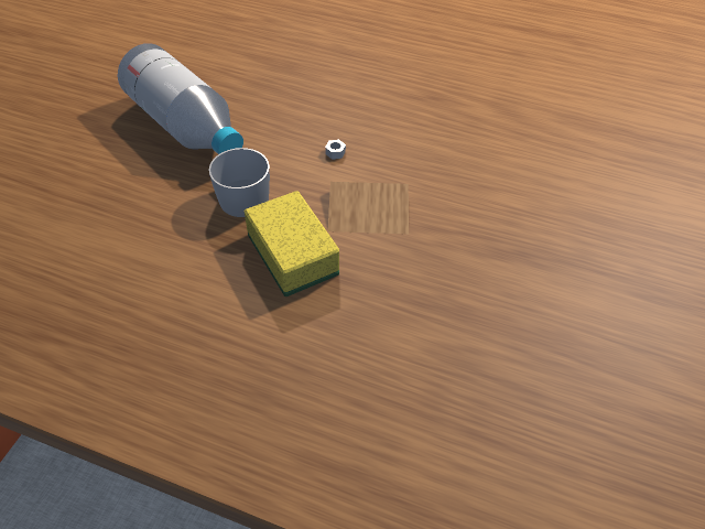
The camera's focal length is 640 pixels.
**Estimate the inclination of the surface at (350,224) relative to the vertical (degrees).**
77°

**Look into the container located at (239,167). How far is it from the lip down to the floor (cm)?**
3.8cm

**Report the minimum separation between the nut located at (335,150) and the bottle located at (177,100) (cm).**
8.7cm

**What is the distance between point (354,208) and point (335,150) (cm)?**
8.5cm

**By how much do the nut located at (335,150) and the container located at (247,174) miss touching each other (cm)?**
8.0cm

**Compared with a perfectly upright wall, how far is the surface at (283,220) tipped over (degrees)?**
90°

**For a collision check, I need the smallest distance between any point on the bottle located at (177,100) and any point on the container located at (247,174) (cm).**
1.3cm

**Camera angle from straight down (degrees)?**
39°

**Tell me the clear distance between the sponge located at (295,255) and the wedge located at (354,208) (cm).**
1.5cm

